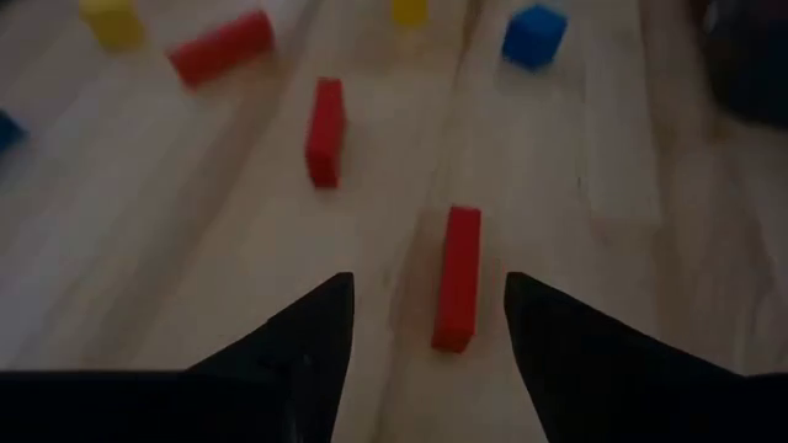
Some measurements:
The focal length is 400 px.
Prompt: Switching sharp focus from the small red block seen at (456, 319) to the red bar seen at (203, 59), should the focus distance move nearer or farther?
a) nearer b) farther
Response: b) farther

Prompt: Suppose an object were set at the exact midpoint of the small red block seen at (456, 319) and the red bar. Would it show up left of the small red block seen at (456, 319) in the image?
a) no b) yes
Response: b) yes

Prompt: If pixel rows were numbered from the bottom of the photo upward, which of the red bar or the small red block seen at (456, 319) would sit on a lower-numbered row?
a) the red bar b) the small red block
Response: b) the small red block

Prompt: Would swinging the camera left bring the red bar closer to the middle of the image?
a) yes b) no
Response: a) yes

